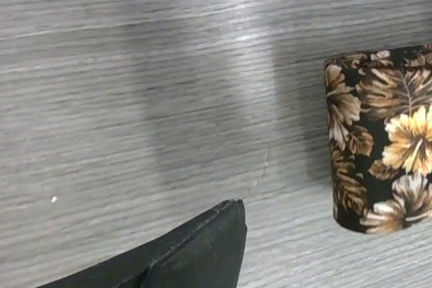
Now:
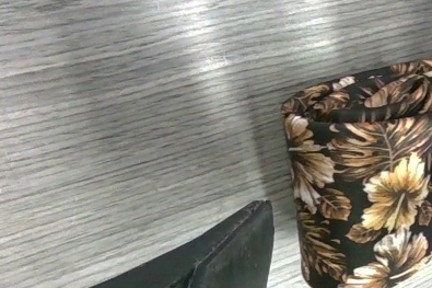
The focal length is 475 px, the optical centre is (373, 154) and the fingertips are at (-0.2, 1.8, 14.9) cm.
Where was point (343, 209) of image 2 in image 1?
[366, 145]
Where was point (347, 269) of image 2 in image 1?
[367, 204]
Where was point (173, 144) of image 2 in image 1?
[234, 95]
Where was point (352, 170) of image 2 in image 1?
[375, 109]
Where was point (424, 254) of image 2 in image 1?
out of view
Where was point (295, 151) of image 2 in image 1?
[331, 95]
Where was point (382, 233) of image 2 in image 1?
[399, 173]
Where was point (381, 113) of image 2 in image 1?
[404, 69]
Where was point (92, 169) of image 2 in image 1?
[150, 112]
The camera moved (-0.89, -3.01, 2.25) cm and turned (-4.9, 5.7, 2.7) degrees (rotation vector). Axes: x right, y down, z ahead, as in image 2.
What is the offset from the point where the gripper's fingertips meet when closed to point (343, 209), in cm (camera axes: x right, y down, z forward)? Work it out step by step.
In image 1: (366, 145)
Lens distortion: small
With the camera's turn undone = (366, 145) rotated by (4.9, -5.7, -2.7) degrees = (317, 105)
Parallax in y = 105 − 209 = -104 px
Pixels from centre = 105 − 154 = -49 px
Depth = (focal length × move down − pixels from centre × move ahead) / parallax = (475 × (-3.01) − (-49) × 2.25) / (-104) = (-1429.75 − (-110.25)) / (-104) = -1319.5 / (-104) = 12.7 cm
Right of the camera = (x − centre x) × depth / focal length = (343 − 373) × 12.7 / 475 = -0.8 cm
Down from the camera = (y − centre y) × depth / focal length = (209 − 154) × 12.7 / 475 = 1.5 cm
From the fingertips = (right, down, depth) − fingertips = (-0.8, 1.5, 12.7) − (-0.2, 1.8, 14.9) = (-0.6, -0.3, -2.2) cm
If I closed now, would that point be between the fingertips? no
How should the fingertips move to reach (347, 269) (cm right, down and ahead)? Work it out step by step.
In image 1: (367, 204)
Lens distortion: small
With the camera's turn undone = (367, 204) rotated by (4.9, -5.7, -2.7) degrees = (321, 165)
Parallax in y = 165 − 269 = -104 px
Pixels from centre = 165 − 154 = 11 px
Depth = (focal length × move down − pixels from centre × move ahead) / parallax = (475 × (-3.01) − 11 × 2.25) / (-104) = (-1429.75 − 24.75) / (-104) = -1454.5 / (-104) = 14.0 cm
Right of the camera = (x − centre x) × depth / focal length = (347 − 373) × 14.0 / 475 = -0.8 cm
Down from the camera = (y − centre y) × depth / focal length = (269 − 154) × 14.0 / 475 = 3.4 cm
From the fingertips = (right, down, depth) − fingertips = (-0.8, 3.4, 14.0) − (-0.2, 1.8, 14.9) = (-0.6, 1.6, -0.9) cm
If I closed now, would that point be between the fingertips? yes
